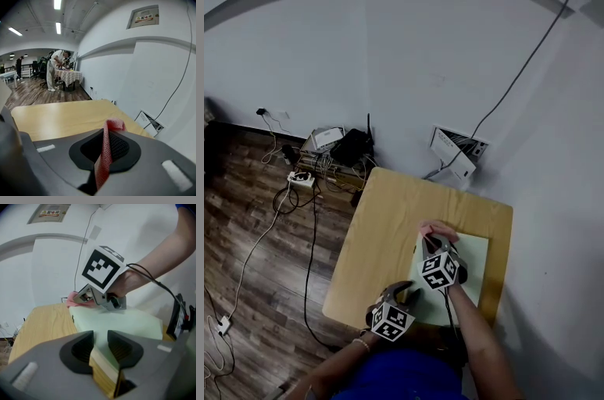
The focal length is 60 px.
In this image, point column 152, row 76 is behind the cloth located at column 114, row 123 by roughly 11.1 in.
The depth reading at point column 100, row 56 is 49.6 in.
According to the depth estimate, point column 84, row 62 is 90.2 in from the camera.
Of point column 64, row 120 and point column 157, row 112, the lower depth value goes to point column 64, row 120.
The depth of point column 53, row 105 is 10.3 in.
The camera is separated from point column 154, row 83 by 14.8 in.
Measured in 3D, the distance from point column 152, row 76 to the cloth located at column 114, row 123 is 23.9 in.
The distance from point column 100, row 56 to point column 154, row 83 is 52.6 in.
